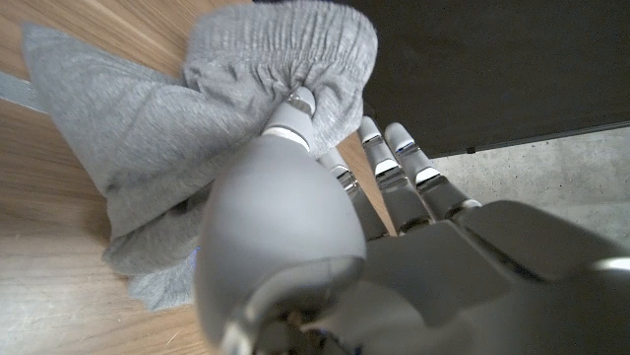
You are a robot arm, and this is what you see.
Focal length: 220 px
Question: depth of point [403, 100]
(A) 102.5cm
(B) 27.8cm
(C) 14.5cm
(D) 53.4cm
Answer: D

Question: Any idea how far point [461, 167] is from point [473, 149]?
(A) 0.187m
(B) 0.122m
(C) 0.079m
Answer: B

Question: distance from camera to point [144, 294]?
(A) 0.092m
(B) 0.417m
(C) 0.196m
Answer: C

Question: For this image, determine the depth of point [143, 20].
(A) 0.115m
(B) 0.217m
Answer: B

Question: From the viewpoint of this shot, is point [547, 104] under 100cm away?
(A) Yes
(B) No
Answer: A

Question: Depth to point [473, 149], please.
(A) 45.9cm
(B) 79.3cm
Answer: B

